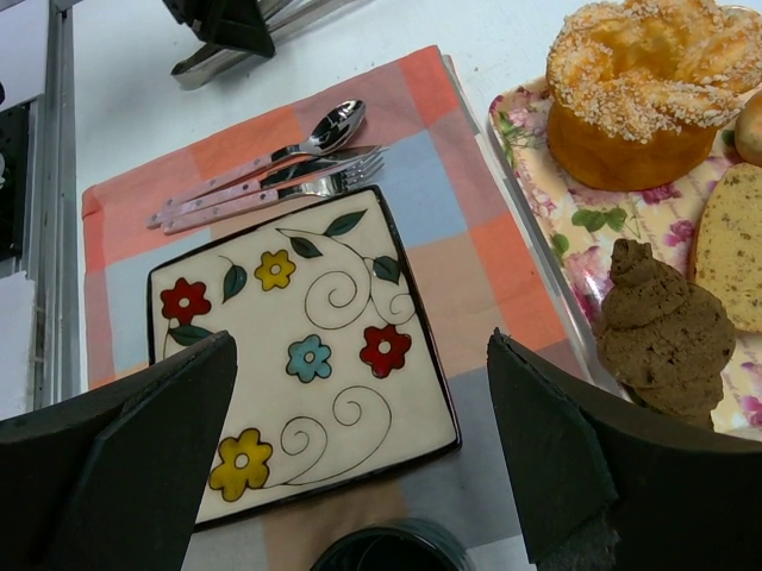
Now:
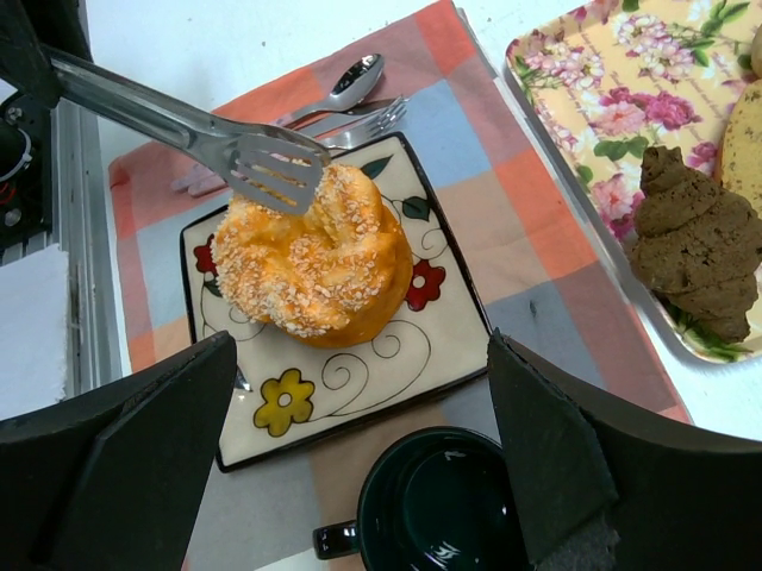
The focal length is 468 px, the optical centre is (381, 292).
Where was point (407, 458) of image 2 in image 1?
[355, 545]
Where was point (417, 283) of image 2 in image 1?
[382, 349]
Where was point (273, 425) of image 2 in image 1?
[227, 488]
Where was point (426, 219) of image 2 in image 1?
[396, 282]
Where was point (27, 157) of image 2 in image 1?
[1, 179]
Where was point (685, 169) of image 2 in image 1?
[654, 265]
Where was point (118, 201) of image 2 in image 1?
[89, 232]
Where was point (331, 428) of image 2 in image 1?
[286, 498]
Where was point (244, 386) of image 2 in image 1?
hidden
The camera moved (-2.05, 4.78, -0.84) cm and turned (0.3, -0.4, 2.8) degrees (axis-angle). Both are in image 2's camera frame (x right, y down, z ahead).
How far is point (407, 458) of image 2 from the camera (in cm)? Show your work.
In image 1: (355, 545)
Lens distortion: small
Without the rotation = (355, 545) rotated by (-0.3, 0.4, -2.8) degrees = (371, 549)
Shift in y = 549 − 458 = 91 px
Pixels from centre = 549 − 292 = 257 px
Depth = (focal length × move down − pixels from centre × move ahead) ÷ shift = (468 × 4.78 − 257 × (-0.84)) ÷ 91 = (2237.04 − (-215.88)) ÷ 91 = 2452.92 ÷ 91 = 27.0 cm
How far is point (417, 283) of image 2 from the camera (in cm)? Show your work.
In image 1: (382, 349)
Lens distortion: small
Without the rotation = (382, 349) rotated by (-0.3, 0.4, -2.8) degrees = (388, 351)
Shift in y = 351 − 283 = 68 px
Pixels from centre = 351 − 292 = 59 px
Depth = (focal length × move down − pixels from centre × move ahead) ÷ shift = (468 × 4.78 − 59 × (-0.84)) ÷ 68 = (2237.04 − (-49.56)) ÷ 68 = 2286.6 ÷ 68 = 33.6 cm
